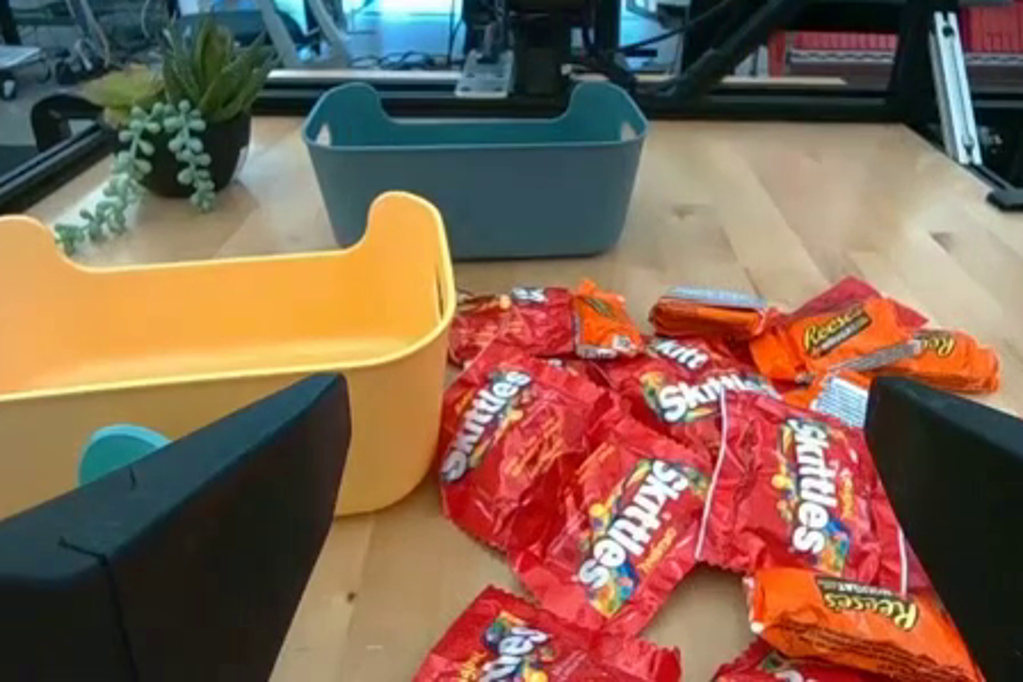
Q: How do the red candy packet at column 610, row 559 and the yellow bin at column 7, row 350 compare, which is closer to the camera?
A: The red candy packet is closer.
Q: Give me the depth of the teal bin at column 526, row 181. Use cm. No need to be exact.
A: I'd estimate 42 cm.
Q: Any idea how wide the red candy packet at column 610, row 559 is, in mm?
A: About 54 mm.
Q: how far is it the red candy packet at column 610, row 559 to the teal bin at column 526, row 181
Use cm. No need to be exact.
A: ~23 cm
